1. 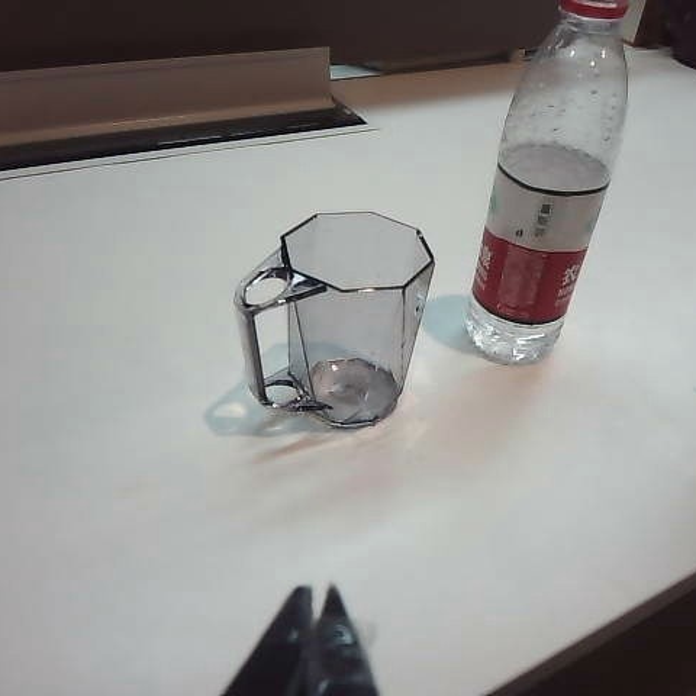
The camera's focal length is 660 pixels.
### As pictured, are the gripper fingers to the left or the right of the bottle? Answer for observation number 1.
left

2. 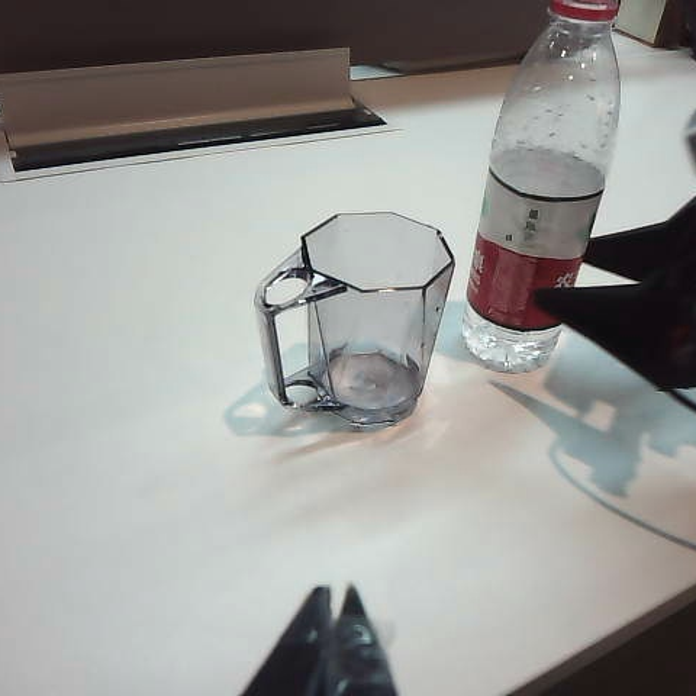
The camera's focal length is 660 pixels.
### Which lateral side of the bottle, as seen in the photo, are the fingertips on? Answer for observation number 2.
left

